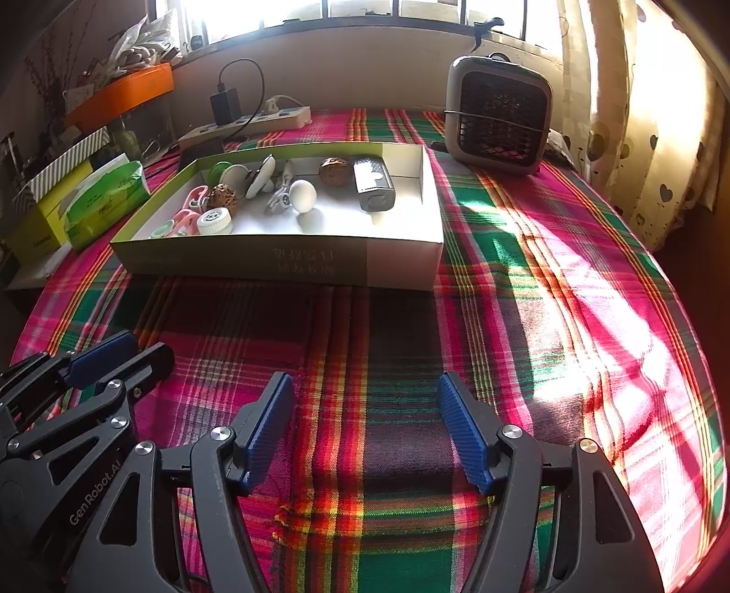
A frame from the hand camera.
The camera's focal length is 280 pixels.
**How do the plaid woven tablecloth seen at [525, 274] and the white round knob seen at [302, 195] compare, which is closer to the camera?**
plaid woven tablecloth

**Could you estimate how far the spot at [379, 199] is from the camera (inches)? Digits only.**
7.6

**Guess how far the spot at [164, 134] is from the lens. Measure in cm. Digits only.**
43.9

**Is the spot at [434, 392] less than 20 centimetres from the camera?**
yep

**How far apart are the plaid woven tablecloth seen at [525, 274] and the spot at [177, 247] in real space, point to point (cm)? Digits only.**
22.9

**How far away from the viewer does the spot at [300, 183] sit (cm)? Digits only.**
19.4

